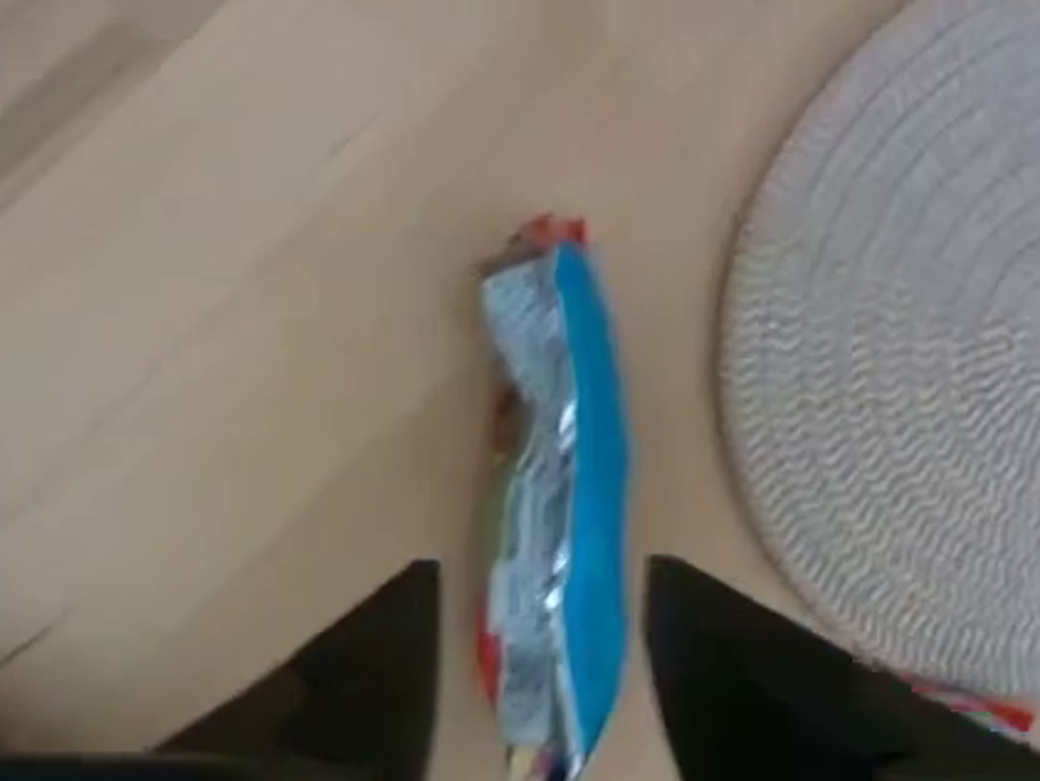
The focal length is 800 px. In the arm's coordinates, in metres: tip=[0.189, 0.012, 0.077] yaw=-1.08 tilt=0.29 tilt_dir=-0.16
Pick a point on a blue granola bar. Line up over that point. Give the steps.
Blue granola bar: at (549, 505)
Going straight down, the gripper lands at: (416, 479)
Error right in the picture ~ 0.027 m
Error up in the picture ~ -0.002 m
Picture right, in the arm's axes = (cos(yaw), sin(yaw)) = (cos(-1.08), sin(-1.08)) = (0.471, -0.882)
Picture up, in the arm's axes = (-sin(yaw), cos(yaw)) = (0.882, 0.471)
Move = error right * picture right + error up * picture up = 0.027 * (0.471, -0.882) + (-0.002) * (0.882, 0.471) = (0.011, -0.025) m
New position = tip + move = (0.189, 0.012) + (0.011, -0.025) = (0.200, -0.013) m
Length of the move = sqrt(0.011**2 + (-0.025)**2) = 0.027 m
Already lined up (within 0.02 m)? 0.027 >= 0.02, so no
